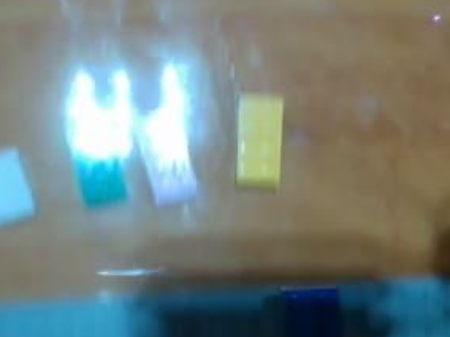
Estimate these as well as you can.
Question: How much does the yellow block measure along its longest side? A rough figure will do.
Answer: 4cm

Question: Does the yellow block surpass 3cm in width?
Answer: No

